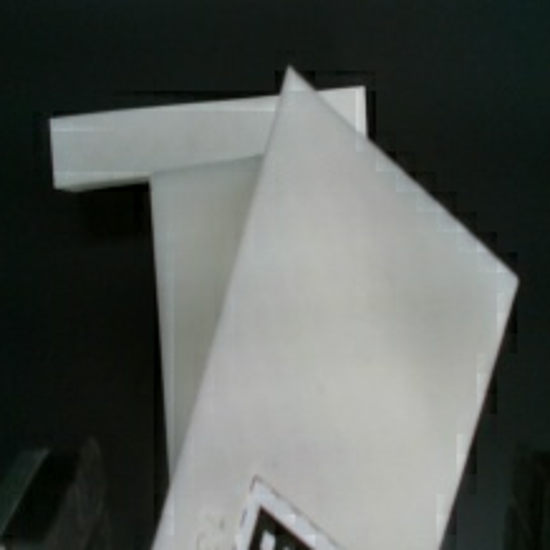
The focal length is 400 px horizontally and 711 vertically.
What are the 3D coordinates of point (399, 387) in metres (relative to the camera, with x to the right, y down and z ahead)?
(0.028, 0.014, 0.090)

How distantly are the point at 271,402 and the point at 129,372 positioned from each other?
0.18m

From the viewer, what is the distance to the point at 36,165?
231 millimetres

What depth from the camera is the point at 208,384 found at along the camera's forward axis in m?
0.09

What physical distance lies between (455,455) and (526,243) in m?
0.21

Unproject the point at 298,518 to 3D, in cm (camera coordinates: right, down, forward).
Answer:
(0.5, 3.1, 9.0)

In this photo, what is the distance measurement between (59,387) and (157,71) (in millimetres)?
120

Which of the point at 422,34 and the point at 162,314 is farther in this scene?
the point at 422,34

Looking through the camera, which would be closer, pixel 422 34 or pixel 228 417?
pixel 228 417

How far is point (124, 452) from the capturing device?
0.805ft

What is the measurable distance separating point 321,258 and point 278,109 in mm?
21

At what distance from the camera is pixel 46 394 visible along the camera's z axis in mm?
238

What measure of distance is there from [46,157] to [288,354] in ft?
0.67

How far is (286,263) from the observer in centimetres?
8.7

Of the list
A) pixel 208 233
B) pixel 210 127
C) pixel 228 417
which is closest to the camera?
pixel 228 417

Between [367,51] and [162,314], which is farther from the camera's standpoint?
[367,51]

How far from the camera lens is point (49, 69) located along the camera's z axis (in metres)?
0.23

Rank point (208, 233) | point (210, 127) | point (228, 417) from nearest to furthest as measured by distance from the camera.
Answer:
point (228, 417) < point (208, 233) < point (210, 127)

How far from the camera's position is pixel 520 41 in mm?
248

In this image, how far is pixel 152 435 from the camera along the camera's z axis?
24.8 centimetres

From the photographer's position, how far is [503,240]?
0.835 feet

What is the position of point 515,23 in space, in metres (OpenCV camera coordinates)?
(0.151, -0.088, 0.248)
